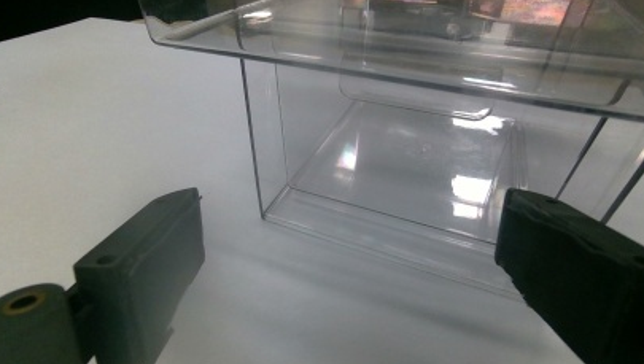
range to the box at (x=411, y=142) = 27 centimeters.
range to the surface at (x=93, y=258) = 6 centimeters.
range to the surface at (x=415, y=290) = 17 centimeters.
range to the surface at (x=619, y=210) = 22 centimeters.
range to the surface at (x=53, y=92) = 35 centimeters.
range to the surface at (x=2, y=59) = 42 centimeters.
